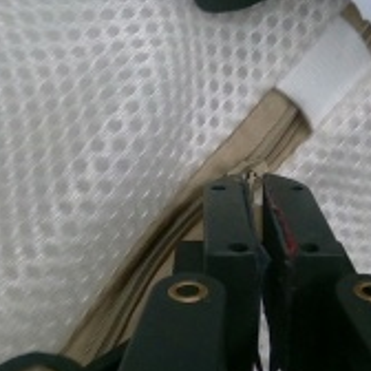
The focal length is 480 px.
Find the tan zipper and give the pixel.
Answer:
[224,175]

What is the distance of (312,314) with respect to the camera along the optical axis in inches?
2.94

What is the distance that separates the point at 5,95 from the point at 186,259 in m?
0.068

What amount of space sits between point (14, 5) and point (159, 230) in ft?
0.222

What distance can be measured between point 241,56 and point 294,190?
0.051 metres

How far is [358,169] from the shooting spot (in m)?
0.138

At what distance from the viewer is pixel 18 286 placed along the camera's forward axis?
11.7 centimetres

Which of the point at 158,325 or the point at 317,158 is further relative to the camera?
the point at 317,158

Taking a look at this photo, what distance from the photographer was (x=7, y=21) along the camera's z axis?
123 millimetres

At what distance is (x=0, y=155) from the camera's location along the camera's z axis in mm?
123

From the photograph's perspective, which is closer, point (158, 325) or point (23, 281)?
point (158, 325)

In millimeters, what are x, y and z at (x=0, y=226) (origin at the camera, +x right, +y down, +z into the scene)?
(-45, 10, 120)

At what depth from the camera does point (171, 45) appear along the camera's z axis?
0.410 feet

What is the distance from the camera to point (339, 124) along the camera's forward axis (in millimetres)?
134

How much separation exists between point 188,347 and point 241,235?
2.7cm

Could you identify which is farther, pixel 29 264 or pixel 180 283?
pixel 29 264

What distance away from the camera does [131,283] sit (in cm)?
10.9

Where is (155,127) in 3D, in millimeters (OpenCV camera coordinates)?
(-8, -15, 125)
